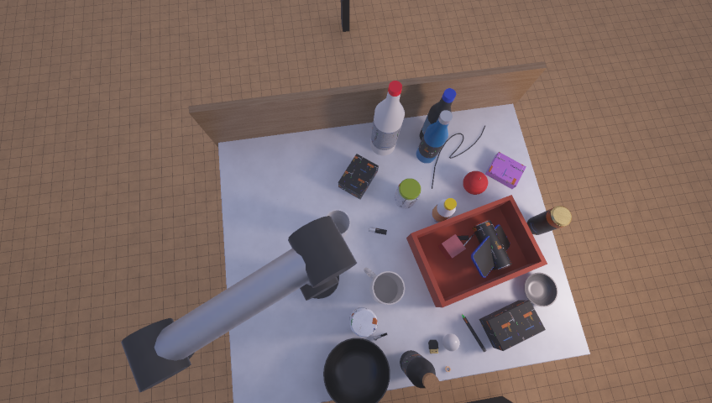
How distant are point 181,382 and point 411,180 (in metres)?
1.403

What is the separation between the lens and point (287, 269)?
1.821ft

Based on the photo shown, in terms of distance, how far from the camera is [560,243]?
5.812 ft

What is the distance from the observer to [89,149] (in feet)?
6.074

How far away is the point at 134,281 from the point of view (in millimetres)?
1677

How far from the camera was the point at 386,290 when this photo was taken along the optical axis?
37.63 inches

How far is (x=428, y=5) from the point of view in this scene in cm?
214.9

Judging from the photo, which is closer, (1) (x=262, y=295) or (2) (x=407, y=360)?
(1) (x=262, y=295)

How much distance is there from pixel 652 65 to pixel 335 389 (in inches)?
98.11

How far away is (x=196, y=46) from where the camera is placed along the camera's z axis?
203.5 cm

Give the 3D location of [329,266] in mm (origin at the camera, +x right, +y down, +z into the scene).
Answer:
(-40, 98, 535)

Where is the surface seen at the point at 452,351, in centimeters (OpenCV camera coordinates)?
(24.6, 38.1, 89.9)

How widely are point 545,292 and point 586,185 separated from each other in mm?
1181

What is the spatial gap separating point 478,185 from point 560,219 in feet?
0.714

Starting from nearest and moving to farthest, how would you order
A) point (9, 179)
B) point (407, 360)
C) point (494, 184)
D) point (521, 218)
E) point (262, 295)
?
point (262, 295)
point (407, 360)
point (521, 218)
point (494, 184)
point (9, 179)

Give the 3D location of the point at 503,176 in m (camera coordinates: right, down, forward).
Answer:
(0.427, -0.072, 1.026)

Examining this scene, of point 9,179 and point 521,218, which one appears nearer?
point 521,218

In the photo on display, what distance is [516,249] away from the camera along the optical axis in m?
0.994

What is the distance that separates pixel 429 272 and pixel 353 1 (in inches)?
74.02

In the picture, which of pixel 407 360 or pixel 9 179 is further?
pixel 9 179

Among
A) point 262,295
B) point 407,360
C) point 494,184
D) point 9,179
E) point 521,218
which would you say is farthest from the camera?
point 9,179

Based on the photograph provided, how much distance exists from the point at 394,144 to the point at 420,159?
0.321ft

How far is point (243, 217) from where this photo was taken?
39.56 inches
